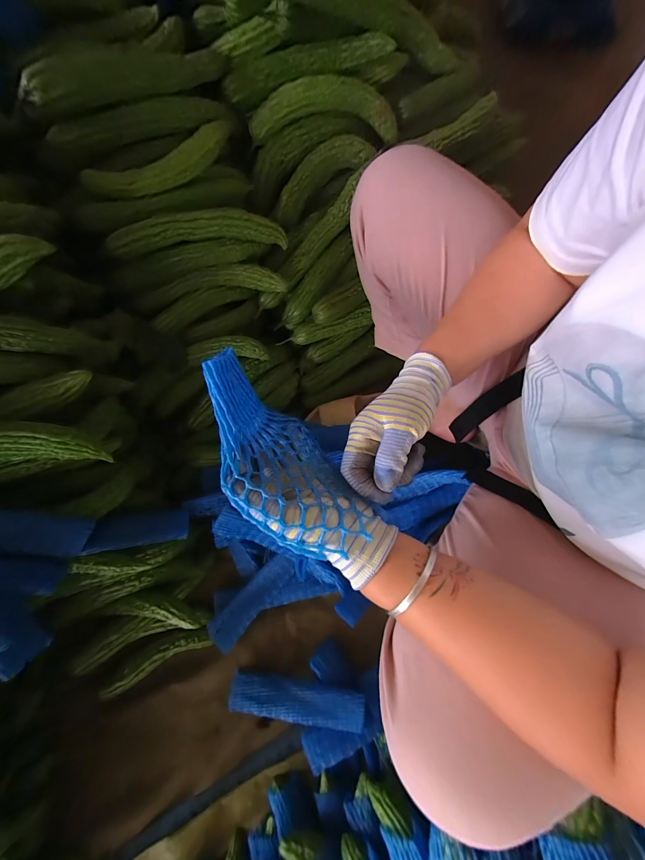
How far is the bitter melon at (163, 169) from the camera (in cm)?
45.9
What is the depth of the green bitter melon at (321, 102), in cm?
49.6
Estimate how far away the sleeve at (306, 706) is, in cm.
53.2
